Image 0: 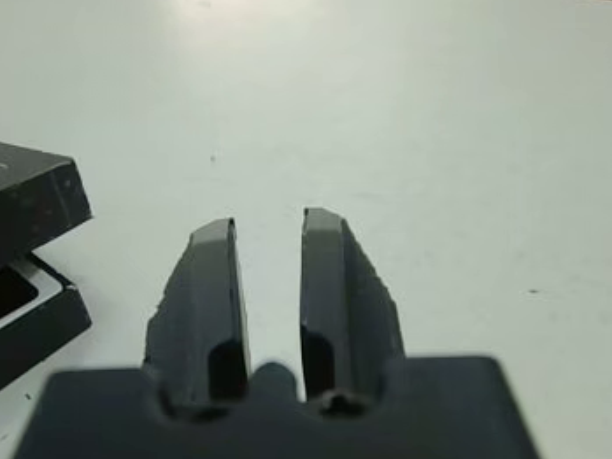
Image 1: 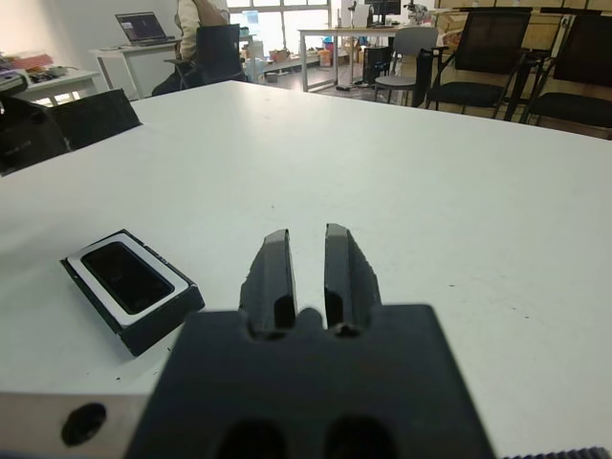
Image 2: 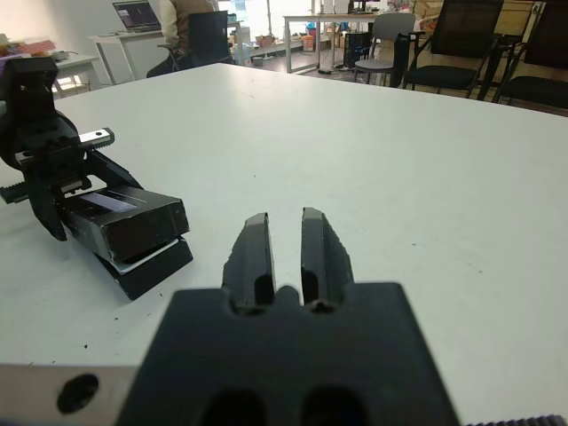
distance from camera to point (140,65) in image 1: 287.9 cm.
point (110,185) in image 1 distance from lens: 35.6 cm.
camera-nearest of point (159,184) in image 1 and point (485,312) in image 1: Point (485,312) in image 1.
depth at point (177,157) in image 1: 42.6 cm.
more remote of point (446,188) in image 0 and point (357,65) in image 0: Point (357,65) in image 0.
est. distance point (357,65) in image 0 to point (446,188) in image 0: 18.9 cm.
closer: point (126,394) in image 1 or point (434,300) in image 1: Point (126,394) in image 1.
